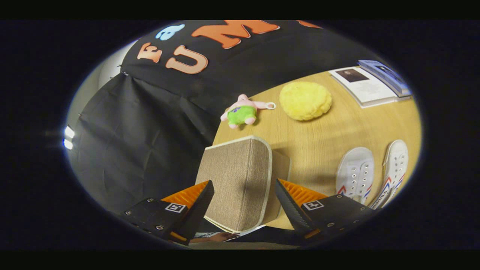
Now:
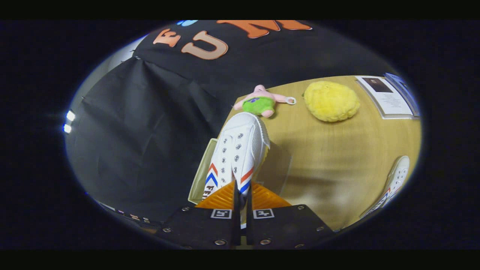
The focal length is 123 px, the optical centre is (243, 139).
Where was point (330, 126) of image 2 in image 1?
[308, 125]
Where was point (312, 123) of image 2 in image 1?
[291, 124]
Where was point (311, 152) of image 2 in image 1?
[293, 150]
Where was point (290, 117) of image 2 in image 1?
[271, 121]
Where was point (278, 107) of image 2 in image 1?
[260, 114]
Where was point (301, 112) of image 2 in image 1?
[281, 115]
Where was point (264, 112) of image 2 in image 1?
[246, 120]
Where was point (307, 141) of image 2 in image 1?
[288, 141]
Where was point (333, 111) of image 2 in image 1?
[304, 110]
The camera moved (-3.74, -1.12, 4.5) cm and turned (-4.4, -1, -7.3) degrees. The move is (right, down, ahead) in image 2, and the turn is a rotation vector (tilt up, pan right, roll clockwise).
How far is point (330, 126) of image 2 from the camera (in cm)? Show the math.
In image 1: (308, 125)
Lens distortion: too large to triangulate
Depth ≈ 29.9 cm
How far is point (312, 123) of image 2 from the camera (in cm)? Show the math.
In image 1: (291, 124)
Lens distortion: too large to triangulate
Depth ≈ 34.7 cm
